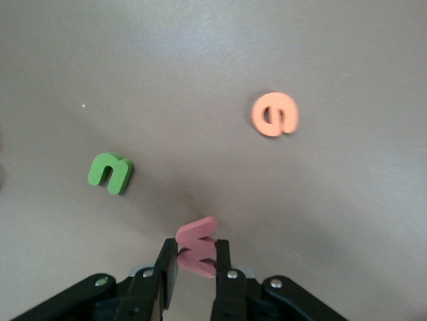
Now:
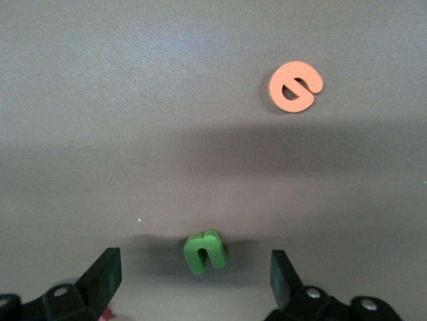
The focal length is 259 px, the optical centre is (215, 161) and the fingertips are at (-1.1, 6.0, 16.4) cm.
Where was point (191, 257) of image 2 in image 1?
[97, 166]
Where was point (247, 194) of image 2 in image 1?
[179, 159]
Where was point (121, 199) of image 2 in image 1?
[84, 77]
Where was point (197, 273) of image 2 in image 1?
[91, 182]
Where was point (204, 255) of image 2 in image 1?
[108, 173]
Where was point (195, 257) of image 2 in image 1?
[99, 169]
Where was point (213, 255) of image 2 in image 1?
[115, 178]
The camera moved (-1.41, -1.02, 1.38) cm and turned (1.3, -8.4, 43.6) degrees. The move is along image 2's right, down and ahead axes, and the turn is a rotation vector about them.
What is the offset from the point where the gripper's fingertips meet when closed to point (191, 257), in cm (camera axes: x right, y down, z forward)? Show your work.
Same point in image 1: (97, 166)
Lens distortion: small
With the camera's turn undone = (97, 166) rotated by (-1.3, 8.4, -43.6) degrees = (172, 234)
Shift in y = 234 - 257 = -23 px
Pixels from centre = 234 - 161 = 73 px
Depth = (focal length * move down - pixels from centre * move ahead) / shift = (259 * (-1.02) - 73 * 1.38) / (-23) = (-264.18 - 100.74) / (-23) = -364.92 / (-23) = 15.9 cm
Right of the camera = (x - centre x) * depth / focal length = (191 - 215) * 15.9 / 259 = -1.5 cm
Down from the camera = (y - centre y) * depth / focal length = (257 - 161) * 15.9 / 259 = 5.9 cm
From the fingertips = (right, down, depth) - fingertips = (-1.5, 5.9, 15.9) - (-1.1, 6.0, 16.4) = (-0.4, -0.1, -0.5) cm
Between the fingers? yes
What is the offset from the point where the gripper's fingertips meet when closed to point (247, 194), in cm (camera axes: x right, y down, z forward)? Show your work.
Same point in image 1: (179, 159)
Lens distortion: small
With the camera's turn undone = (179, 159) rotated by (-1.3, 8.4, -43.6) degrees = (224, 176)
Shift in x = 224 - 247 = -23 px
Pixels from centre = 224 - 215 = 9 px
Depth = (focal length * move right - pixels from centre * move ahead) / shift = (259 * (-1.41) - 9 * 1.38) / (-23) = (-365.19 - 12.42) / (-23) = -377.61 / (-23) = 16.4 cm
Right of the camera = (x - centre x) * depth / focal length = (247 - 215) * 16.4 / 259 = 2.0 cm
Down from the camera = (y - centre y) * depth / focal length = (194 - 161) * 16.4 / 259 = 2.1 cm
From the fingertips = (right, down, depth) - fingertips = (2.0, 2.1, 16.4) - (-1.1, 6.0, 16.4) = (3.1, -3.9, 0.0) cm
Between the fingers? no
